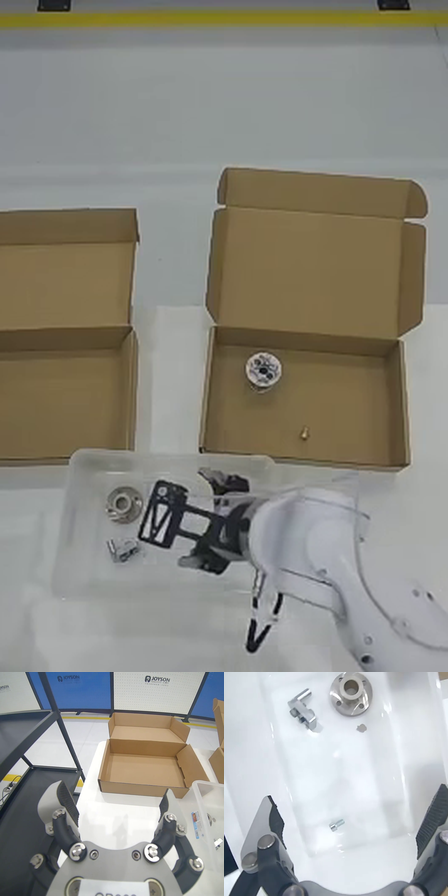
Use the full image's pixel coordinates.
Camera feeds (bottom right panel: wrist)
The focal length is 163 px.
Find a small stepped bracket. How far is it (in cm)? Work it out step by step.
Location: (302, 709)
Edge pixels: (290, 715), (312, 710)
Apparent span = √((312 - 290)² + (715 - 710)²) = 23 px
True span ≈ 2.9 cm
Depth = focal length · true span / apparent span = 163 · 2.9 / 23 = 20.6 cm
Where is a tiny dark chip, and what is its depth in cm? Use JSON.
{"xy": [361, 728], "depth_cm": 23.3}
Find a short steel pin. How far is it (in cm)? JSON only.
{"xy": [337, 824], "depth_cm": 25.0}
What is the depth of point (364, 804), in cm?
24.8
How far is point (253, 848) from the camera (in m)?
0.08
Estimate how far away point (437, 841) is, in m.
0.07
